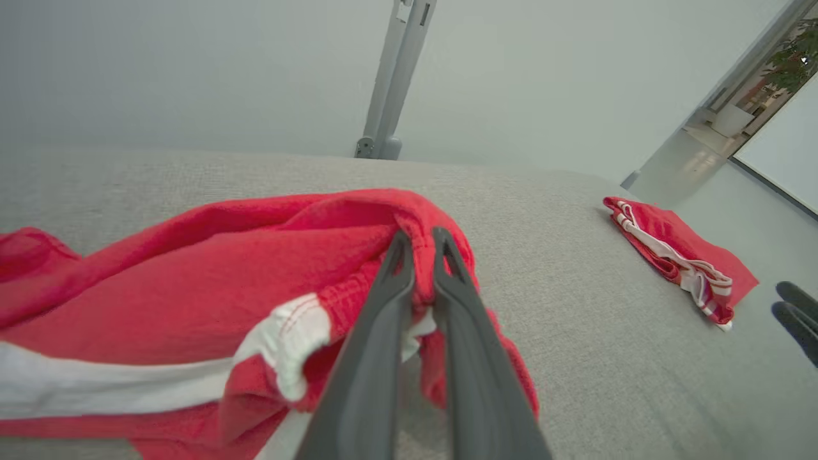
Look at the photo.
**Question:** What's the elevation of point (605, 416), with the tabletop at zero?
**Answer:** 0 millimetres

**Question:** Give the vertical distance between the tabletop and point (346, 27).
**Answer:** 72 millimetres

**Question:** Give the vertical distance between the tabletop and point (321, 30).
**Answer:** 58 millimetres

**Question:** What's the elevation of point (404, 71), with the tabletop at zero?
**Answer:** 19 millimetres

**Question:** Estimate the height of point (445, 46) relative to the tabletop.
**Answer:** 82 millimetres

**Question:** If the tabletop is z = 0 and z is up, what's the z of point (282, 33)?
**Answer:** 41 millimetres

